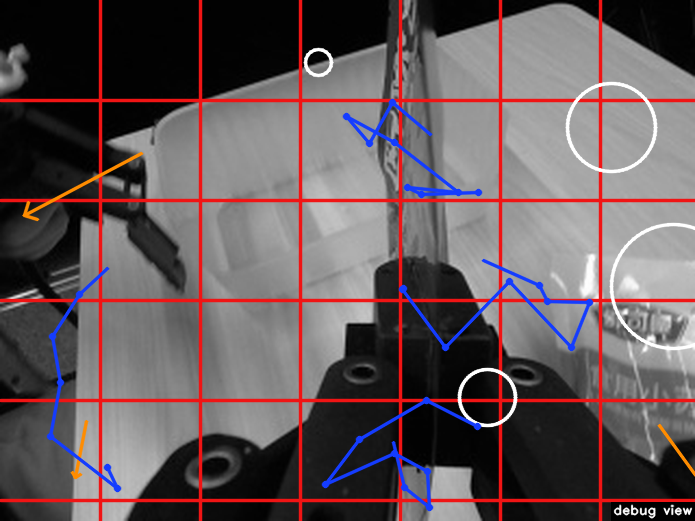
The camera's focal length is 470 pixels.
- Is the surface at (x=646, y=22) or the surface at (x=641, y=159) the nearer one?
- the surface at (x=641, y=159)
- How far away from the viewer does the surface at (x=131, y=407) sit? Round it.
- roughly 32 cm
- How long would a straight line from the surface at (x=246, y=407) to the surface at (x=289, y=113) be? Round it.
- roughly 24 cm
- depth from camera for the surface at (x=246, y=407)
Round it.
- roughly 31 cm
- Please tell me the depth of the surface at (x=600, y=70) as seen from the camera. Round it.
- roughly 48 cm
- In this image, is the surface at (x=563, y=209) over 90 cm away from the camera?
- no
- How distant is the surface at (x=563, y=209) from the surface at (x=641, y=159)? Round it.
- roughly 9 cm
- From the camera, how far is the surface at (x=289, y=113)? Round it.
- roughly 40 cm
